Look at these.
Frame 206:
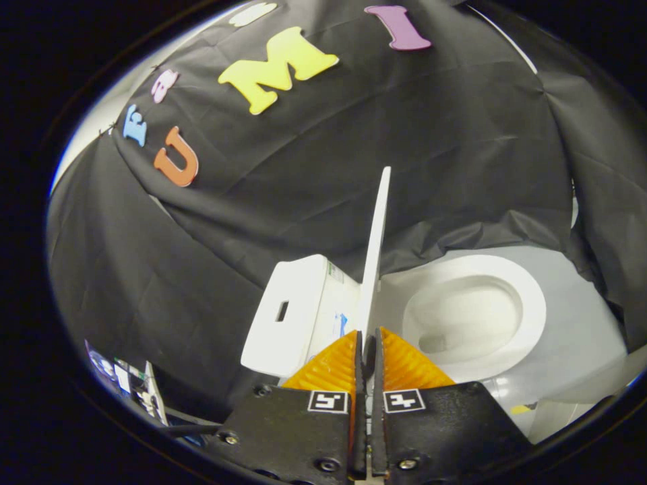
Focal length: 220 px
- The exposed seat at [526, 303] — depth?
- ~26.1 cm
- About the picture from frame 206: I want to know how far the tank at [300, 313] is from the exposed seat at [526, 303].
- ~47.6 cm
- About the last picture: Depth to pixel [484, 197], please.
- ~74.4 cm
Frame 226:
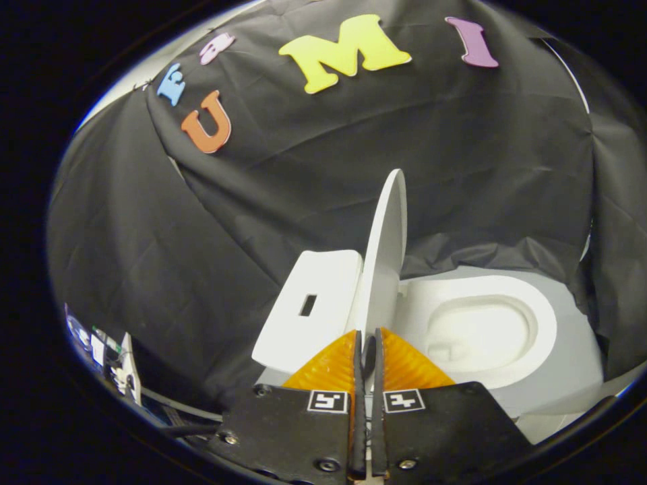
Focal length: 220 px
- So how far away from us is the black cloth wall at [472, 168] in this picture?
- ~65.0 cm
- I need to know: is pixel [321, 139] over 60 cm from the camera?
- Yes
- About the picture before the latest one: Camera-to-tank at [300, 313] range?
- ~45.0 cm
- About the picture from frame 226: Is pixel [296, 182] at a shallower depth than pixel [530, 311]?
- No
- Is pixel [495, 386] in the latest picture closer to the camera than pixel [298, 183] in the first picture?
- Yes
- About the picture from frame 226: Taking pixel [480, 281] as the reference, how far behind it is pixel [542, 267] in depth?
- ~19.9 cm
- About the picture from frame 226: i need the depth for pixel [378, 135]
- ~67.6 cm
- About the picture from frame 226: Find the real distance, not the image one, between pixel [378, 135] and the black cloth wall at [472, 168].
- ~39.9 cm
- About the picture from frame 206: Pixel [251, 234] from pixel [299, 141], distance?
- ~63.5 cm
